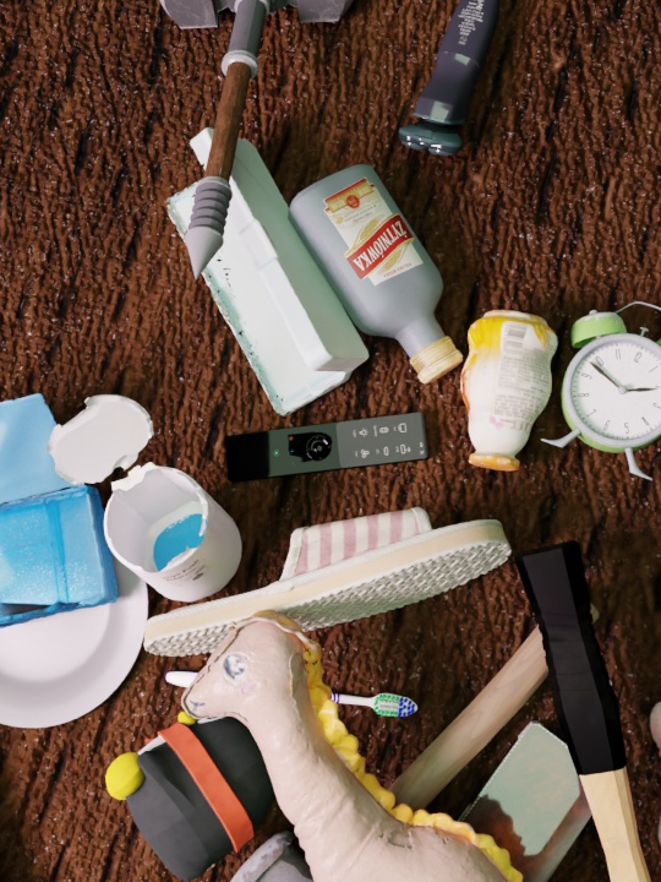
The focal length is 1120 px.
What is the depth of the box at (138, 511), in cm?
77.4
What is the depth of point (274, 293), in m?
0.788
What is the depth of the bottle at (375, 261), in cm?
81.2
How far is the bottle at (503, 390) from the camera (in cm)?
78.8
